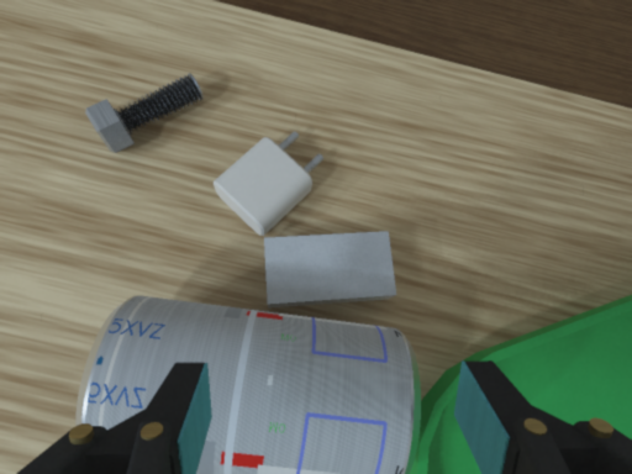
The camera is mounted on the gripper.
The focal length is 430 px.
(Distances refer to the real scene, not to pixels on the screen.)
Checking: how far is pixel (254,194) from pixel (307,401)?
106 mm

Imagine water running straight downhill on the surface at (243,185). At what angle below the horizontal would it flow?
0°

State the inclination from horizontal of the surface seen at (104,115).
0°

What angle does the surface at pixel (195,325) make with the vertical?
46°

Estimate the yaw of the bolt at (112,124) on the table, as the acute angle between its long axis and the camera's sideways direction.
33°

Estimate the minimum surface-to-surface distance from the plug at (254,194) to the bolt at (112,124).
43 mm

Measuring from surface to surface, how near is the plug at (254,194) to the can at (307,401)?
44 mm

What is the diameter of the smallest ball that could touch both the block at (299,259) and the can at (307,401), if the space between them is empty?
8 mm

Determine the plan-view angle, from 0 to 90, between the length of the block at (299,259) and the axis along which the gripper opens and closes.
4°

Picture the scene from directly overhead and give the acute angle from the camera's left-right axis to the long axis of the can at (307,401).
7°

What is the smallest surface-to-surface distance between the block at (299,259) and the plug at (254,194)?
5 mm

